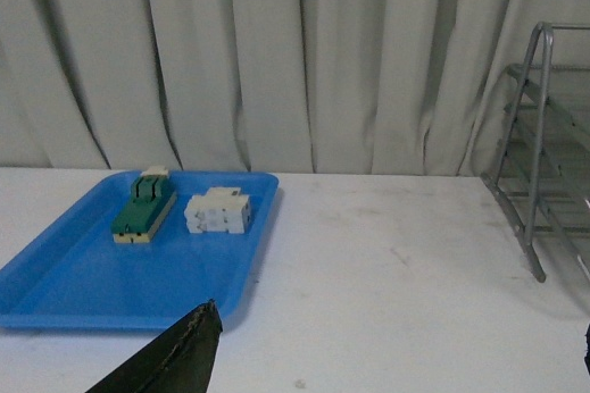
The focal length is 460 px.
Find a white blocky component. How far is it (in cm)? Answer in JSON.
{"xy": [217, 211], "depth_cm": 58.3}
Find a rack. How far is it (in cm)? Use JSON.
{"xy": [538, 126], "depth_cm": 52.2}
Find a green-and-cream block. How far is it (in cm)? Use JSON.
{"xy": [146, 207], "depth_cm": 59.2}
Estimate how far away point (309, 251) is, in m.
0.57
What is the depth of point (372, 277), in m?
0.53
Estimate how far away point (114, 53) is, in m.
0.64
